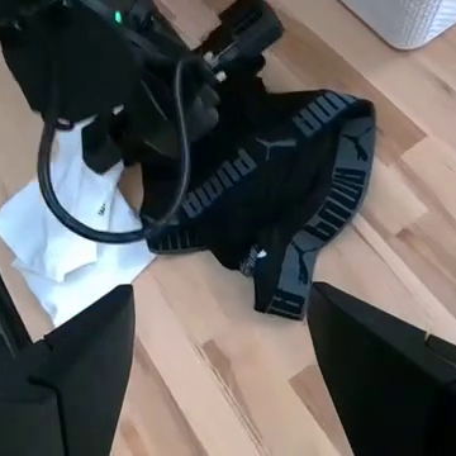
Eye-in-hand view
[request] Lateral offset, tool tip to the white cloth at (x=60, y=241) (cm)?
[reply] 12.9 left
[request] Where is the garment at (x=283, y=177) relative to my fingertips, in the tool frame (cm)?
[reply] 6.8 right, 2.4 down and 23.5 forward
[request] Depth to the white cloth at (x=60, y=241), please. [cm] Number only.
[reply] 38.0
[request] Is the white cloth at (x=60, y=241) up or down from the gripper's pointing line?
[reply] down
